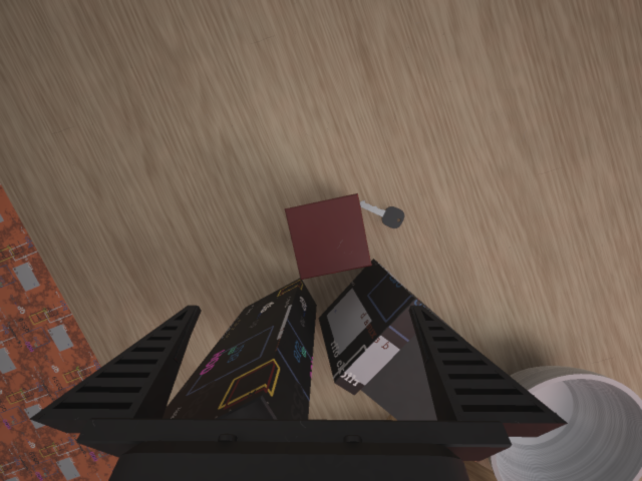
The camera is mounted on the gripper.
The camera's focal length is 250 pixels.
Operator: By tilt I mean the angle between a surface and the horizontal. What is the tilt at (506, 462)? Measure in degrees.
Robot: 57
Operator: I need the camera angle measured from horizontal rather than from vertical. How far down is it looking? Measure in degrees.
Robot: 82
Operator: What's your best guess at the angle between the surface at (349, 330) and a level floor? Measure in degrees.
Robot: 78
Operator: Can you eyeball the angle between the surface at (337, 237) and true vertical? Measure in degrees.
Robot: 90
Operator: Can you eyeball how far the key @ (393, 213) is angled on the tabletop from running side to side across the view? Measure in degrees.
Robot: 24
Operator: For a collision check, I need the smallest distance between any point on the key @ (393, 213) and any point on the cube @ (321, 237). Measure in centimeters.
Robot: 0.8
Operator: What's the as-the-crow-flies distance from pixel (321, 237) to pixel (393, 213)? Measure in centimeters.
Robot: 9.9
